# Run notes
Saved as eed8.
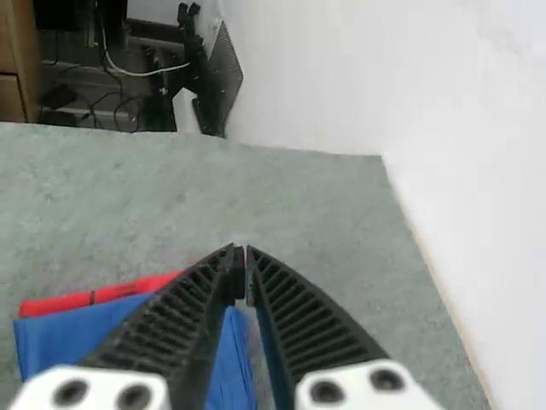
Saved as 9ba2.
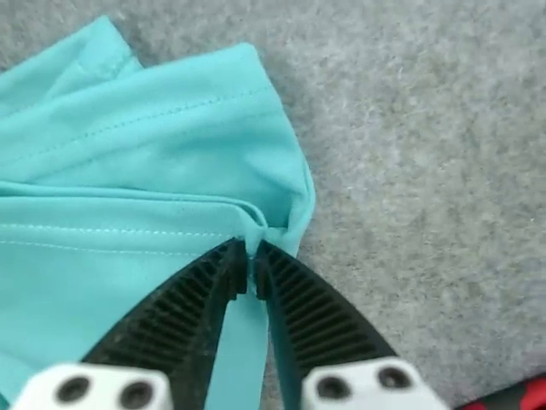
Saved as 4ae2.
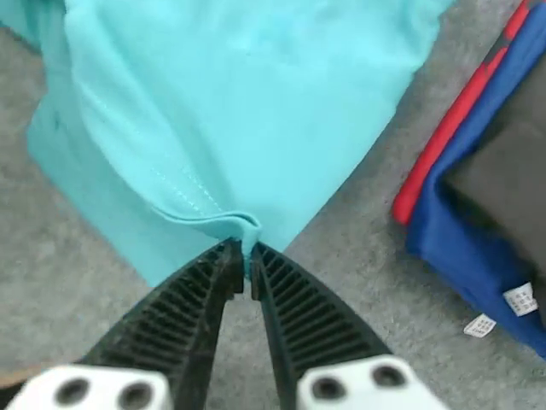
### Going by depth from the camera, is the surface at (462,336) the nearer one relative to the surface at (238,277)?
no

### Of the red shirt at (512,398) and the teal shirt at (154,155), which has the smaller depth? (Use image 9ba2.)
the teal shirt

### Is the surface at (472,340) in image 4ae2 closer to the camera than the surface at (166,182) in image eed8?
yes

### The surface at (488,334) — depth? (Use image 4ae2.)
approximately 24.5 centimetres

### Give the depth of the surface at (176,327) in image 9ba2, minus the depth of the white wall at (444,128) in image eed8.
-39.5 centimetres

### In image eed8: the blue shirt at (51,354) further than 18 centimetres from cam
yes

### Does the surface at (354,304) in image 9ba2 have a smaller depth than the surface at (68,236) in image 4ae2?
yes

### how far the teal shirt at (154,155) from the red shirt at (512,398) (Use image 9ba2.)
approximately 18.8 centimetres

